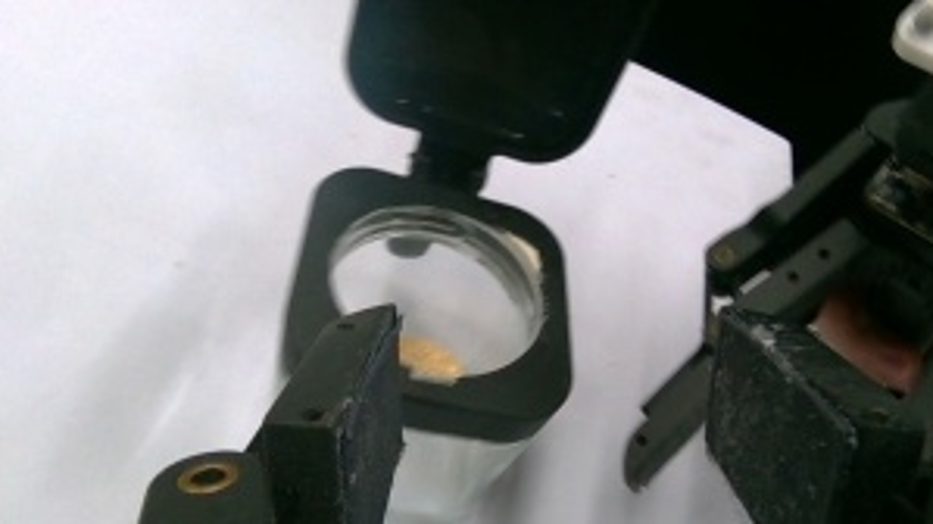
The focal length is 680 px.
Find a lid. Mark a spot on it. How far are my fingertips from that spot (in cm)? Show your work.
Where the fingertips would meet: at (550, 361), depth ≈ 11.2 cm
Lid: at (488, 54), depth ≈ 18.1 cm
Forward = object depth − fingertip depth = 18.1 − 11.2 = 6.9 cm
Right of the fingertips ≈ -1.0 cm
Down from the fingertips ≈ -8.1 cm
Straight-line distance = √(forward² + right² + down²) = √(6.9² + (-1.0)² + (-8.1)²) = 10.7 cm
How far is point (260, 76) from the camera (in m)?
0.318
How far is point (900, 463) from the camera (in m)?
0.071
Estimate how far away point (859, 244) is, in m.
0.178
